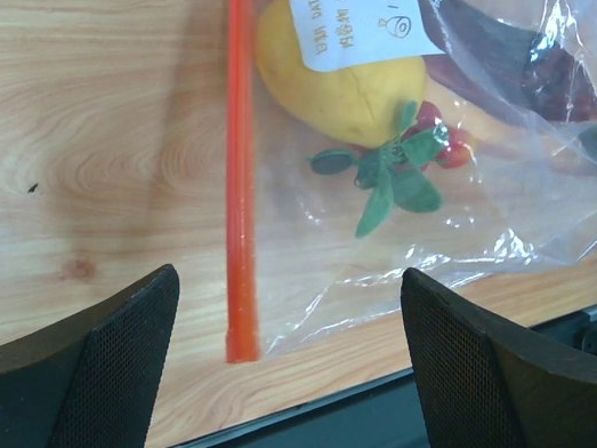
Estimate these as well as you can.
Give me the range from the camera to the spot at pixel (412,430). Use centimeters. 34.8 cm.
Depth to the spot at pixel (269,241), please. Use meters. 0.275 m.
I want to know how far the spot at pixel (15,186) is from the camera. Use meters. 0.211 m.
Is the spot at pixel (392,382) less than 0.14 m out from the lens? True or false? False.
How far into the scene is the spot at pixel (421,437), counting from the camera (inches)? 13.9 in.
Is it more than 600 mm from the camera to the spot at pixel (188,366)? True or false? False.
